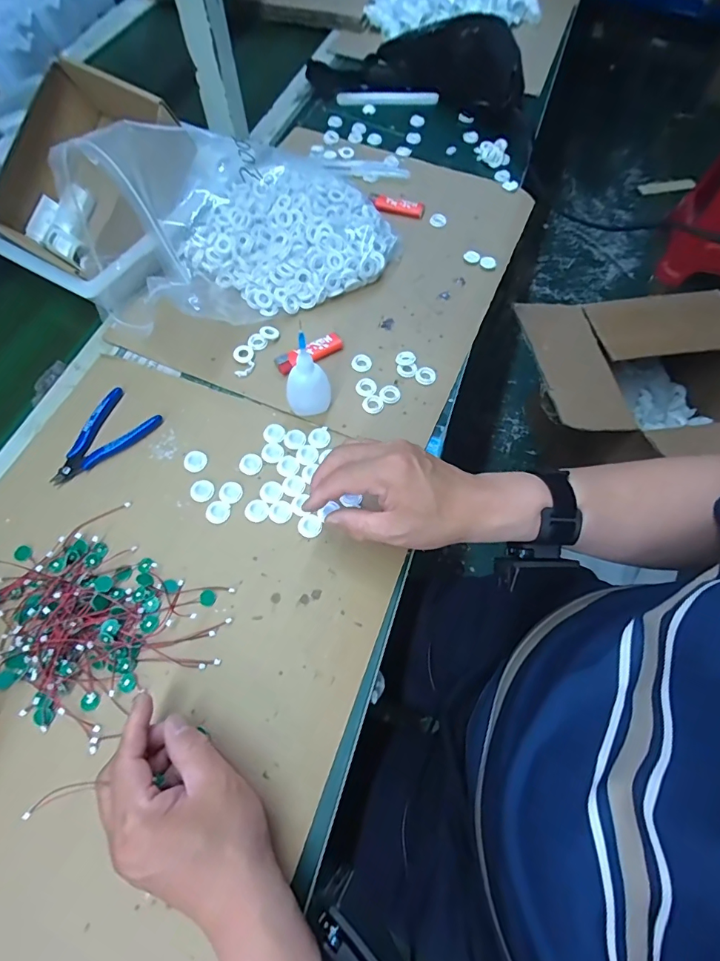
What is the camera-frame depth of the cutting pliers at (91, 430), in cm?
46.4
